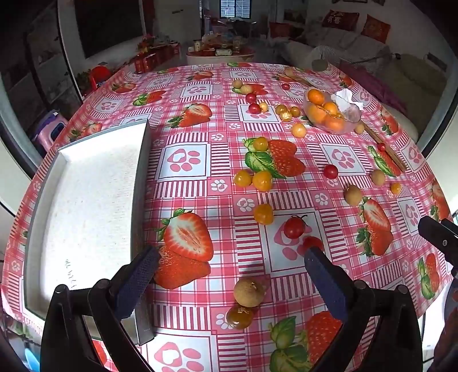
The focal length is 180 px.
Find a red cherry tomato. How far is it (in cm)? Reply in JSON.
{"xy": [294, 226], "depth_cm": 16.7}
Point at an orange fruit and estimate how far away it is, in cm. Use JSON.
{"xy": [315, 96], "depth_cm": 27.5}
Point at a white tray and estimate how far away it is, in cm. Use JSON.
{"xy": [85, 231], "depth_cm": 16.7}
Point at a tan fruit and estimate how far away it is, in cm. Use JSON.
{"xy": [353, 195], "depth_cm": 18.7}
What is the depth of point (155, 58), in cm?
219.7
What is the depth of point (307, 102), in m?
0.265
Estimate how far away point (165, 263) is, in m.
0.161
